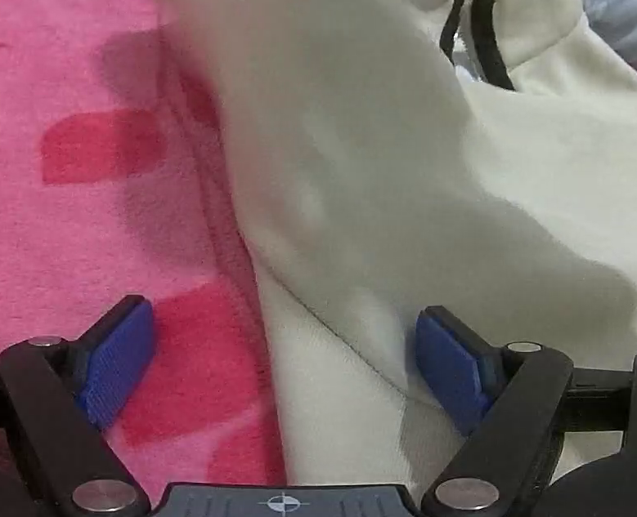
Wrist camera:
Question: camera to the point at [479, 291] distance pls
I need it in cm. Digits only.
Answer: 16.7

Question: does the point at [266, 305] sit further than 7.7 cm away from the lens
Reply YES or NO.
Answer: YES

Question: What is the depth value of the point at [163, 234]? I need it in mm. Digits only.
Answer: 173

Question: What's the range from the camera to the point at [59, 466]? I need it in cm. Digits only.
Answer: 6.7

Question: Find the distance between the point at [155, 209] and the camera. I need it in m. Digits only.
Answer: 0.179

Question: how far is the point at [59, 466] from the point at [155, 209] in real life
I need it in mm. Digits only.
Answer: 120

